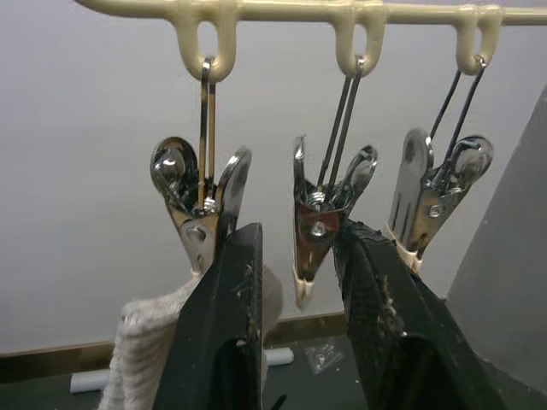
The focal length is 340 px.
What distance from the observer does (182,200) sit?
9.1cm

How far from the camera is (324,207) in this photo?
0.296 feet

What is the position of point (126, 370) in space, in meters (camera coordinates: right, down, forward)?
(-0.043, 0.049, 0.097)

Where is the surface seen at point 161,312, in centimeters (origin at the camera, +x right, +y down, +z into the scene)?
(-3.0, 3.0, 9.1)

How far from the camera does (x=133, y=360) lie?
95mm

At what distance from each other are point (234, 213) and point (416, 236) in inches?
2.52

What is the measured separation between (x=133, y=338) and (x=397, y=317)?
0.069m

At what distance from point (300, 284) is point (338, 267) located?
0.041ft

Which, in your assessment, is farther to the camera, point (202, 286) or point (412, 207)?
point (412, 207)

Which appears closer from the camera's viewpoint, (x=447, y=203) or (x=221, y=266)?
(x=221, y=266)

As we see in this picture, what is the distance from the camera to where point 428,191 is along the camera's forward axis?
114 mm

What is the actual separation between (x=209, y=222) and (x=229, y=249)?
1.3 cm

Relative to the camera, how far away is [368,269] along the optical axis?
7.2 cm

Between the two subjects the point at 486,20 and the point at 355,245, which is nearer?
the point at 355,245

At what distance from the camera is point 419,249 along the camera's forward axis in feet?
0.393

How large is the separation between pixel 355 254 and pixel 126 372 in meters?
0.075

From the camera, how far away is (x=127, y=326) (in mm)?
92

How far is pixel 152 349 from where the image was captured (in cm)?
9.2

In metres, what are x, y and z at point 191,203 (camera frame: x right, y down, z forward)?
(-0.022, 0.000, 0.091)

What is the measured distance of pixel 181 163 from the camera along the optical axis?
0.091m

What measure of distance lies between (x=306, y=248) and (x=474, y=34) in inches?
4.05
